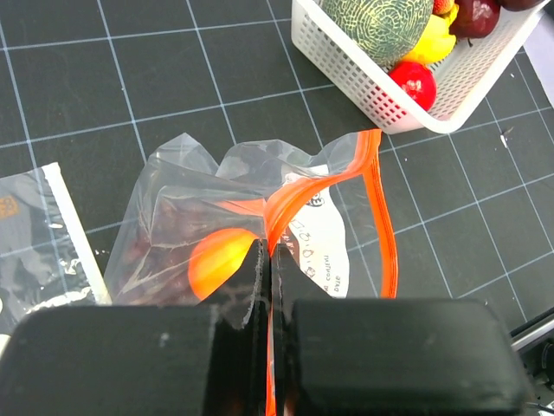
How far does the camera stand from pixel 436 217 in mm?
464

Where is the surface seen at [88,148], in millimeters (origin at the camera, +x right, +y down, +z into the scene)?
(-201, -65, 359)

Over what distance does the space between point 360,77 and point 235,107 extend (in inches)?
6.09

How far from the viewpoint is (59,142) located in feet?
1.156

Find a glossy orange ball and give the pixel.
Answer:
(219, 260)

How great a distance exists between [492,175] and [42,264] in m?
0.592

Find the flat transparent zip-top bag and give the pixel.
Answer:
[177,195]

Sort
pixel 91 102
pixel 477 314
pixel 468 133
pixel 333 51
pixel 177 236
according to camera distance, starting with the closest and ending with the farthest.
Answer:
1. pixel 477 314
2. pixel 177 236
3. pixel 91 102
4. pixel 333 51
5. pixel 468 133

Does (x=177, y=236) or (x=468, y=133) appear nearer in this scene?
(x=177, y=236)

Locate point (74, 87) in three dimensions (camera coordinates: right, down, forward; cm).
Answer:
(-22.4, -13.5, 36.9)

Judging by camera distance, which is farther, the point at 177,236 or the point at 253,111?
the point at 253,111

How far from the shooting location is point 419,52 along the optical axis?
17.49 inches

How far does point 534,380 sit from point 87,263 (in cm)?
55.7

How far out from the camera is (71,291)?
0.325 metres

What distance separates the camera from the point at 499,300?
0.464 m

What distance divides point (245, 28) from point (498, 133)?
0.419m

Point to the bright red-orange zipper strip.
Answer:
(382, 228)

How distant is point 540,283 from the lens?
49.0 cm

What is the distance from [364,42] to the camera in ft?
1.188

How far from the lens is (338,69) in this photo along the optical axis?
16.72 inches
